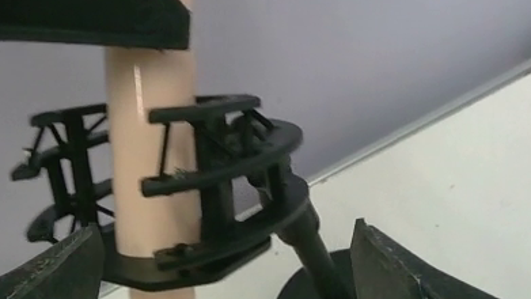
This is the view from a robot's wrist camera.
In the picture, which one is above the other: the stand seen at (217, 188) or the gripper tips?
The stand seen at (217, 188).

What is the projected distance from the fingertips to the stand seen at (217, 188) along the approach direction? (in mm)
Around 22 millimetres.

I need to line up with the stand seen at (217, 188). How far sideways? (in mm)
3 millimetres to the left.

